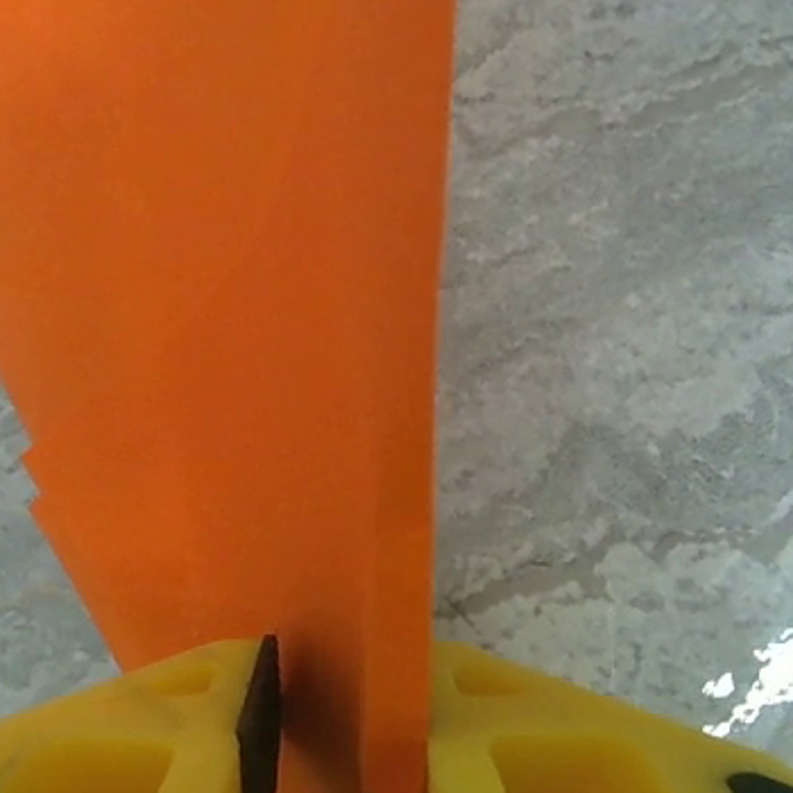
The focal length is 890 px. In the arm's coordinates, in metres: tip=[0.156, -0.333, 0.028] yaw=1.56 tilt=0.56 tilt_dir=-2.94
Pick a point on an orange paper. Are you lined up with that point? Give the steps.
Orange paper: pixel (143, 39)
Spot straight below the gripper: (331, 687)
Gap right in the image ~ -0.025 m
Gap up in the image ~ 0.077 m
Image right, in the arm's axes = (cos(yaw), sin(yaw)) = (cos(1.56), sin(1.56)) = (0.011, 1.000)
Image up, in the arm's axes = (-sin(yaw), cos(yaw)) = (-1.000, 0.011)
Move = gap right * image right + gap up * image up = -0.025 * (0.011, 1.000) + 0.077 * (-1.000, 0.011) = (-0.077, -0.024) m
New position = tip + move = (0.156, -0.333) + (-0.077, -0.024) = (0.079, -0.357) m
Distance to move = sqrt((-0.077)**2 + (-0.024)**2) = 0.081 m
Lined up (within 0.02 m)? 0.081 >= 0.02, so no
